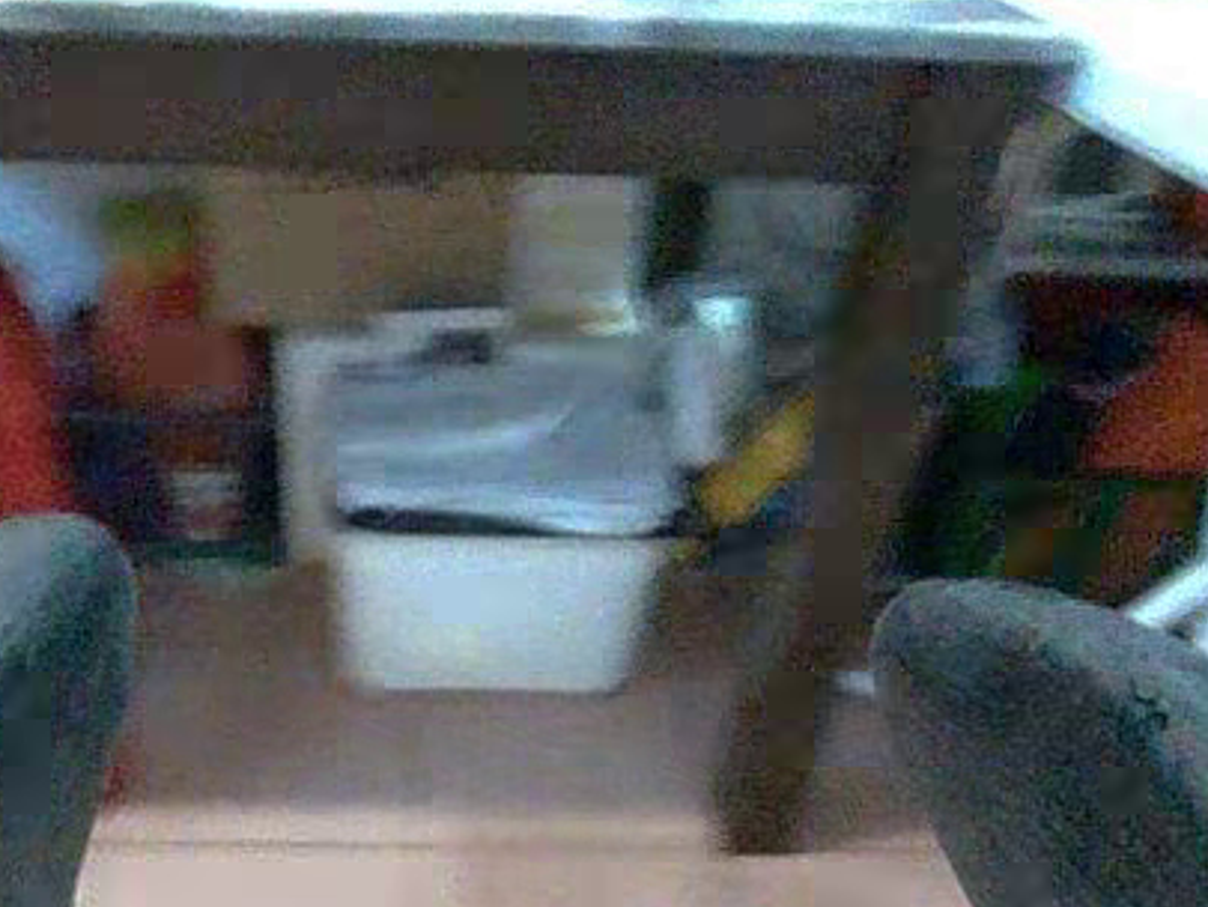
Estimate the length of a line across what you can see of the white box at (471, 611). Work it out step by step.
Real size ~ 28.6 cm
Opposite edges: (335, 606), (648, 619)
Size in the image = sqrt((648 - 335)**2 + (619 - 606)**2) = 313 px
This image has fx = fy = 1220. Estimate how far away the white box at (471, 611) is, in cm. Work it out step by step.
Depth = focal length * real size / size in the image = 1220 * 28.6 / 313 = 111.5 cm
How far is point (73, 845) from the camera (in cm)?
9.0
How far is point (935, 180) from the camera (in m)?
0.68
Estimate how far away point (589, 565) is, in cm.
105.5
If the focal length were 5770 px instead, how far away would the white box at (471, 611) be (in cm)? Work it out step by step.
Depth = focal length * real size / size in the image = 5770 * 28.6 / 313 = 527.2 cm
